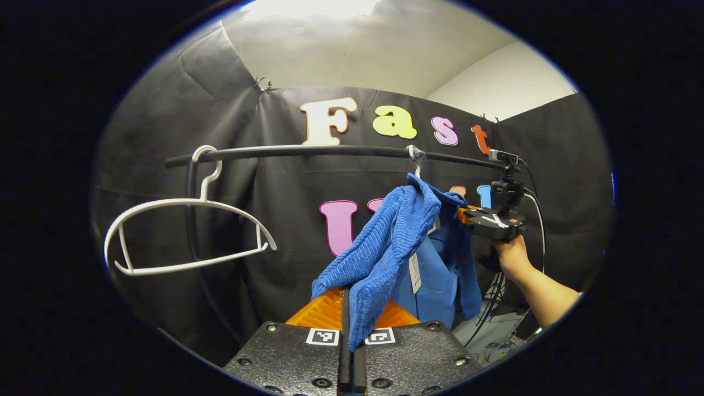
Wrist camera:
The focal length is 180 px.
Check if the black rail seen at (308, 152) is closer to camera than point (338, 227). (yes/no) Yes
